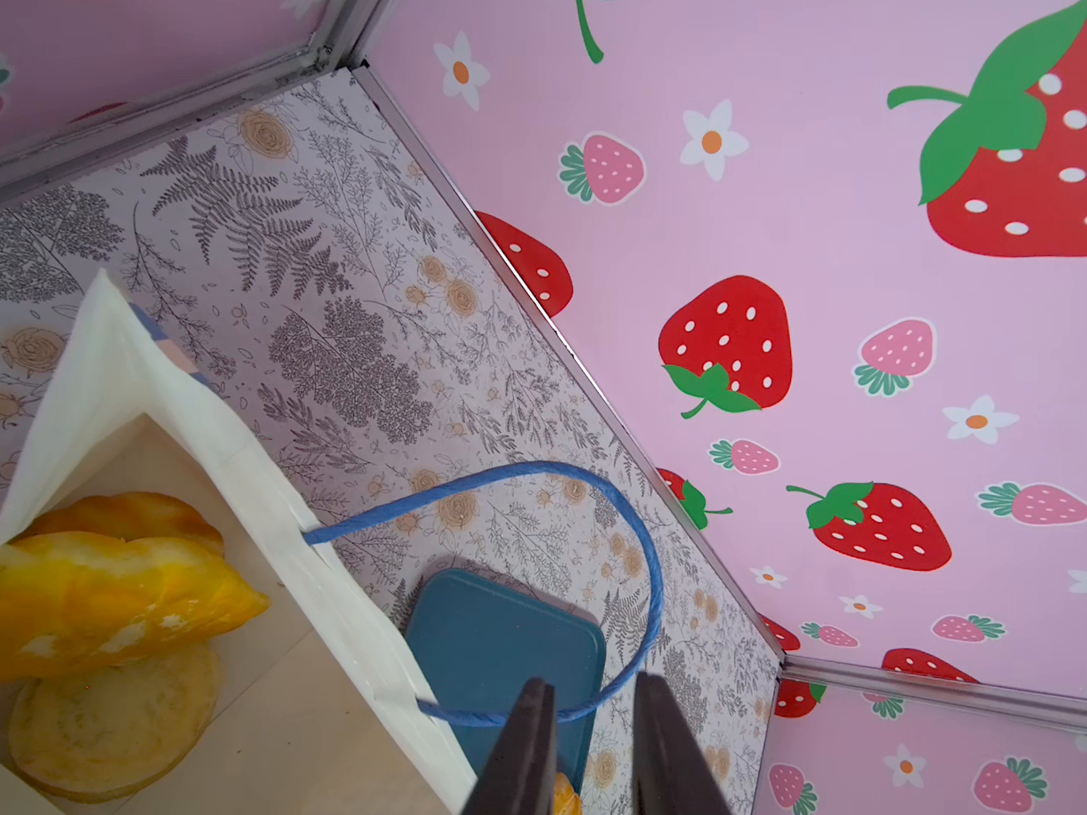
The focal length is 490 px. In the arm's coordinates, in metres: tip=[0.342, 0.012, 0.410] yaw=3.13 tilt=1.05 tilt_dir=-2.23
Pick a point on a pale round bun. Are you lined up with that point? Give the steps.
Pale round bun: pixel (102, 731)
Going straight down, the gripper lands at: (332, 633)
Error right in the image ≈ -0.050 m
Error up in the image ≈ -0.056 m
Image right, in the arm's axes = (cos(yaw), sin(yaw)) = (cos(3.13), sin(3.13)) = (-1.000, 0.012)
Image up, in the arm's axes = (-sin(yaw), cos(yaw)) = (-0.012, -1.000)
Move = error right · image right + error up · image up = -0.050 · (-1.000, 0.012) + (-0.056) · (-0.012, -1.000) = (0.051, 0.055) m
Target = tip + move = (0.342, 0.012) + (0.051, 0.055) = (0.393, 0.067) m
Distance to move = √(0.051² + 0.055²) = 0.075 m
Lined up (within 0.02 m)? 0.075 ≥ 0.02, so no
